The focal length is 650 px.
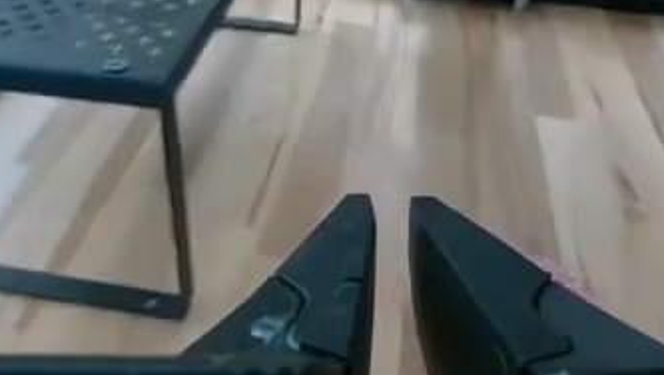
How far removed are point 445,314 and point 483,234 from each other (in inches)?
0.50

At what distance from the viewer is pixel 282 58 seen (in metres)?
0.516

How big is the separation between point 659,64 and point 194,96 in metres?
0.389

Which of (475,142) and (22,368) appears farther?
(475,142)

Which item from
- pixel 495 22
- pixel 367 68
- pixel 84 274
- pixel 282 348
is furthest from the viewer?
pixel 495 22

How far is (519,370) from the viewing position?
61 millimetres

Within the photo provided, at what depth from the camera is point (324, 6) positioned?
0.589 m

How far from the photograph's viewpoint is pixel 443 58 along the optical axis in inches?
20.80

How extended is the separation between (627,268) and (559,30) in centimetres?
28.7

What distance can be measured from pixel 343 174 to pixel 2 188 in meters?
0.205

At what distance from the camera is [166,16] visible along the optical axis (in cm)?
27.6

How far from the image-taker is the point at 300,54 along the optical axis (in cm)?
52.3

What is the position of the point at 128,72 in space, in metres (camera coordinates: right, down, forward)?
(-0.077, -0.043, 0.241)

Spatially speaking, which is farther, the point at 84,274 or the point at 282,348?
the point at 84,274

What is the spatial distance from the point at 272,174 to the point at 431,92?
0.501 ft

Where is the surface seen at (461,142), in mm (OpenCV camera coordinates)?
(89, -31, 444)

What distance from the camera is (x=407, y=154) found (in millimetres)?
431

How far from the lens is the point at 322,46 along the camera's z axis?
1.750 ft

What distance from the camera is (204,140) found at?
1.416ft

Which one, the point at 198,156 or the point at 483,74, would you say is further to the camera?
the point at 483,74

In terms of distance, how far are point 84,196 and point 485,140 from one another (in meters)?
0.263

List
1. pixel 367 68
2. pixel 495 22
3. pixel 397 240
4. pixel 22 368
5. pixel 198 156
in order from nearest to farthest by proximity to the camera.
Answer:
pixel 22 368
pixel 397 240
pixel 198 156
pixel 367 68
pixel 495 22

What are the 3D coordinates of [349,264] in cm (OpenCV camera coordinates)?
(0.2, 0.9, 8.0)
